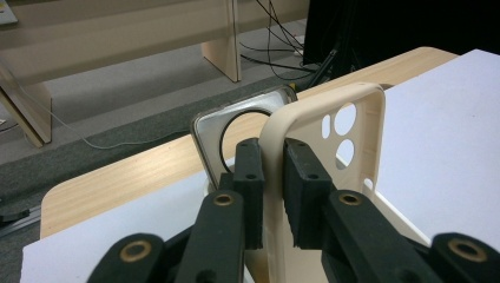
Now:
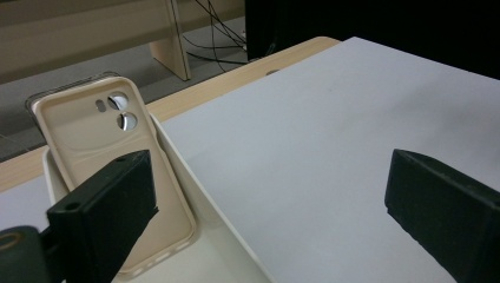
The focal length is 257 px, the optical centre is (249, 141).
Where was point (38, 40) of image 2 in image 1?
[105, 35]
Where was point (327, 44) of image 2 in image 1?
[437, 56]
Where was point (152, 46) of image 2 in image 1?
[204, 45]
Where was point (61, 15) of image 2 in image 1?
[129, 12]
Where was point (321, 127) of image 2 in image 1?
[480, 166]
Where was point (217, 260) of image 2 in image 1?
out of view
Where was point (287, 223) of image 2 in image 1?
out of view
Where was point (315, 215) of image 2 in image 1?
out of view
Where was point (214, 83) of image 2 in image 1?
[314, 94]
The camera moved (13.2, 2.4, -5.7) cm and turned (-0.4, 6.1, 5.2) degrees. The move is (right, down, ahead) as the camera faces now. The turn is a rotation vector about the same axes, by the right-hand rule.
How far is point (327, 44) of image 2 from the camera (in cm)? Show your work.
Same point in image 1: (437, 56)
Lens distortion: small
Corrected for the turn = (437, 56) rotated by (0.4, -6.1, -5.2) degrees = (391, 45)
Shift in x = 391 - 327 = 64 px
Pixels from centre = 391 - 249 = 142 px
Depth = (focal length * move right - pixels from centre * move ahead) / shift = (257 * 13.2 - 142 * (-5.7)) / 64 = (3392.4 - (-809.4)) / 64 = 4201.8 / 64 = 65.7 cm
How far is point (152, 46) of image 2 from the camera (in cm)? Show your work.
Same point in image 1: (204, 45)
Lens distortion: small
Corrected for the turn = (204, 45) rotated by (0.4, -6.1, -5.2) degrees = (166, 46)
Shift in x = 166 - 152 = 14 px
Pixels from centre = 166 - 249 = -83 px
Depth = (focal length * move right - pixels from centre * move ahead) / shift = (257 * 13.2 - (-83) * (-5.7)) / 14 = (3392.4 - 473.1) / 14 = 2919.3 / 14 = 208.5 cm
